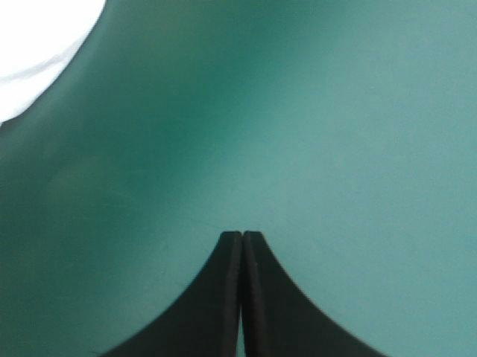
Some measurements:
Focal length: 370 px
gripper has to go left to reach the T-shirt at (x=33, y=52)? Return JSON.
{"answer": true}
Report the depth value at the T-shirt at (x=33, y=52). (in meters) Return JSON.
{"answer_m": 0.344}
